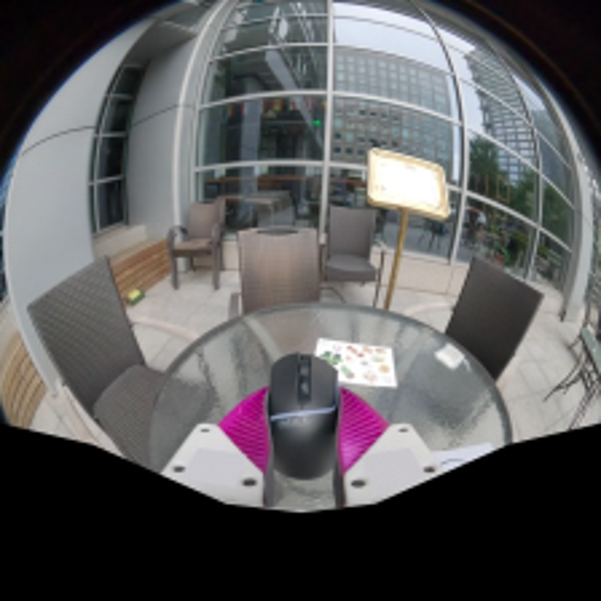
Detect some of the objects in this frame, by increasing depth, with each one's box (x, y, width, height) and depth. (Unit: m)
1. white paper sheet: [435, 443, 59, 29]; 0.310 m
2. white paper with pictures: [314, 338, 83, 48]; 0.586 m
3. white napkin: [435, 343, 29, 27]; 0.603 m
4. sign stand: [368, 148, 83, 161]; 0.961 m
5. brown wicker chair: [231, 228, 88, 89]; 1.410 m
6. yellow object: [126, 290, 19, 16]; 2.209 m
7. wooden bench: [110, 239, 62, 64]; 2.405 m
8. brown wicker chair: [325, 207, 59, 99]; 2.459 m
9. brown wicker chair: [166, 199, 59, 91]; 2.700 m

